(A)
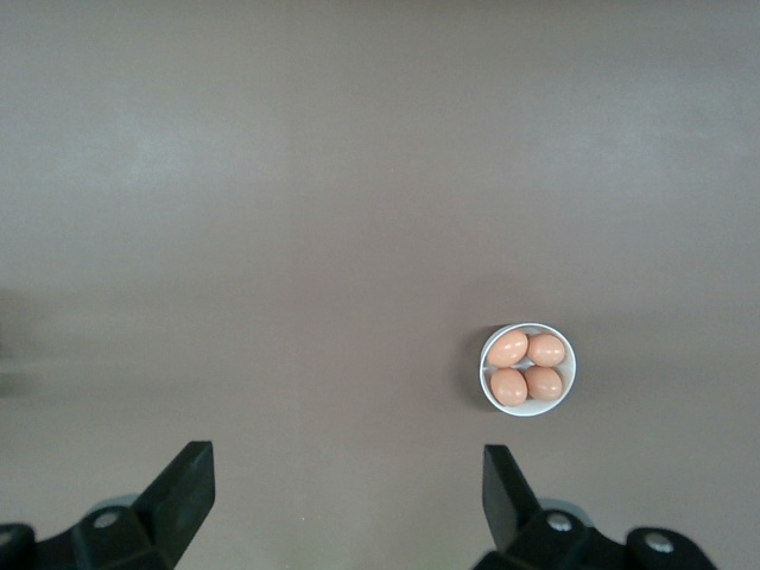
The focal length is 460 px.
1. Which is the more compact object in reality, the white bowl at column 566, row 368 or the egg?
The egg
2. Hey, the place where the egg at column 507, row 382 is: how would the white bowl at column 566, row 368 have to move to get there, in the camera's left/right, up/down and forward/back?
Left 3.0 inches / down 0.6 inches / back 0.4 inches
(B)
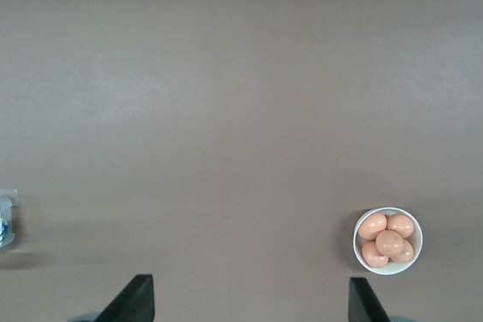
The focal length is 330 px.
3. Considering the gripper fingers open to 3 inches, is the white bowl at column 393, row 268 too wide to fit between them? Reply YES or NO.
YES
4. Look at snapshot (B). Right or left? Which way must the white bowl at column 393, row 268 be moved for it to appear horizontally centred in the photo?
Left
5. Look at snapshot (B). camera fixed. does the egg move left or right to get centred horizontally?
Left
